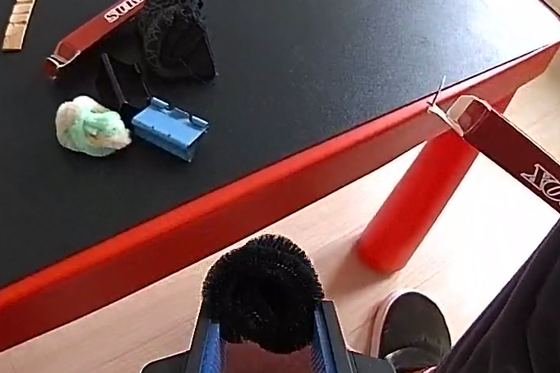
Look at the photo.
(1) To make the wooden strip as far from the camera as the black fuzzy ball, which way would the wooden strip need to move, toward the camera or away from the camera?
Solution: Toward the camera.
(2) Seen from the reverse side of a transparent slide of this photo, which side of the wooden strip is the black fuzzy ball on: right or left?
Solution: Left.
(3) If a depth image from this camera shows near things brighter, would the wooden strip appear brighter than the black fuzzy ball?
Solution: No.
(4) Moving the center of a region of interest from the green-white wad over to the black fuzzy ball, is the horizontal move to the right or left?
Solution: Right.
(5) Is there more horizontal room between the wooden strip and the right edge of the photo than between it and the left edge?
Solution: Yes.
